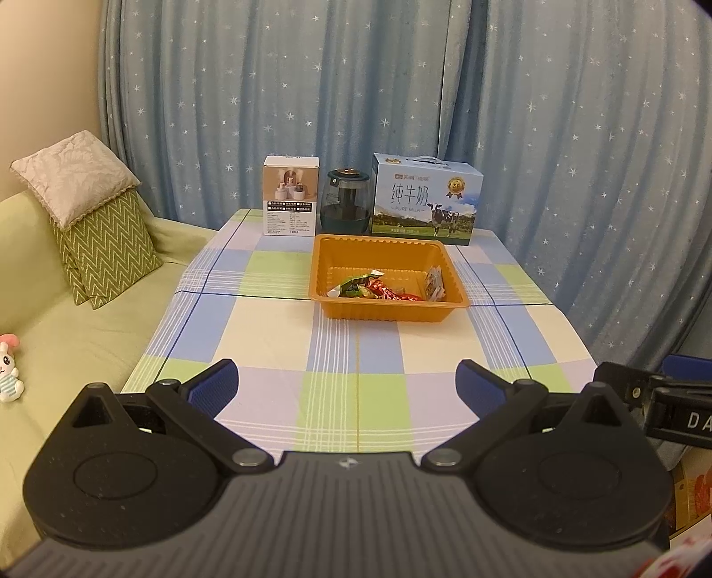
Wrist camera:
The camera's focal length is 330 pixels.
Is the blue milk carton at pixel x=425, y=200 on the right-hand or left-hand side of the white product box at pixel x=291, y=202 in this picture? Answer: right
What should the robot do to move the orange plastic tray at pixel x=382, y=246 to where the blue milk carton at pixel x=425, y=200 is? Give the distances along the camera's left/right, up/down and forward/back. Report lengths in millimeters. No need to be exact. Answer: right: 120, up: 131 and forward: 107
